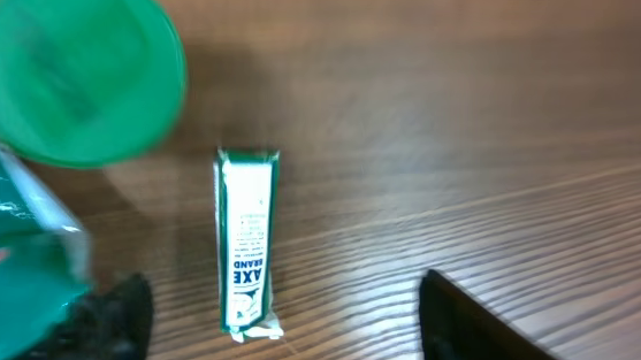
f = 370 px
1. Would swinging the camera right bring the round green lid closer to the middle of the image?
A. yes
B. no
B
2. Which side edge of the image is the round green lid close to, right or left?
A. left
B. right
A
3. With y growing downward, would a filter keeping objects whose y is greater than the y of the packet at <246, 169> keep the round green lid?
A. yes
B. no
B
4. Under the convention that brightness falls off with distance from the lens in a depth image, which object shows up more brightly, the round green lid or the packet at <246, 169>?
A. the packet
B. the round green lid
B
5. If someone said the round green lid is farther from the camera than the packet at <246, 169>, would they be right or wrong?
A. wrong
B. right
A
